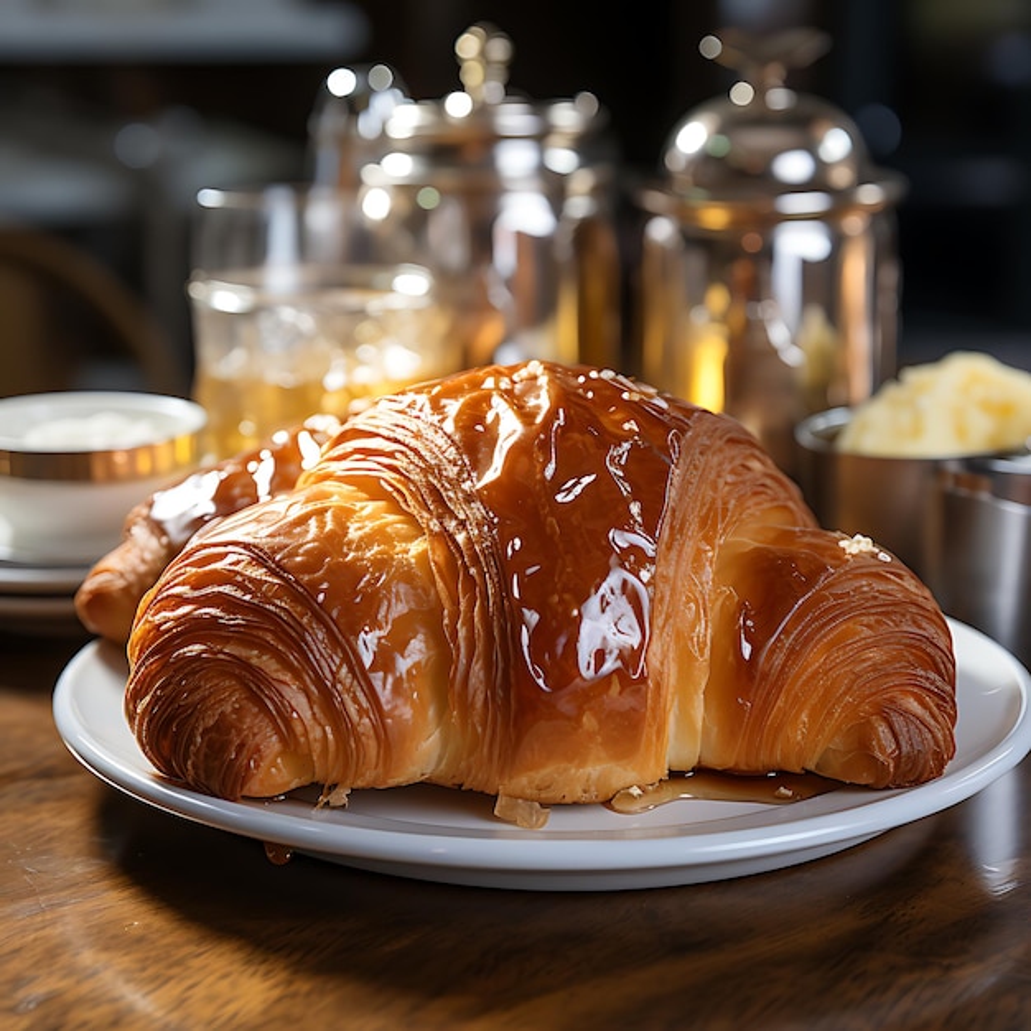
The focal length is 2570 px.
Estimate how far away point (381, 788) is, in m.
0.561
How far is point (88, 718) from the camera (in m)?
0.593
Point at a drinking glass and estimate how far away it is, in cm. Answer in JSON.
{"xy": [300, 313], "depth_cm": 78.3}
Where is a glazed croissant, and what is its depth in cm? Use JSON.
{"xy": [534, 613], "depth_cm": 55.6}
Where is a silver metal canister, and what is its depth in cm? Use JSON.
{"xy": [768, 251], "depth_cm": 79.2}
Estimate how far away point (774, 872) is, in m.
0.562
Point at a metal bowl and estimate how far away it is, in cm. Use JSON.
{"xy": [867, 489], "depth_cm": 69.6}
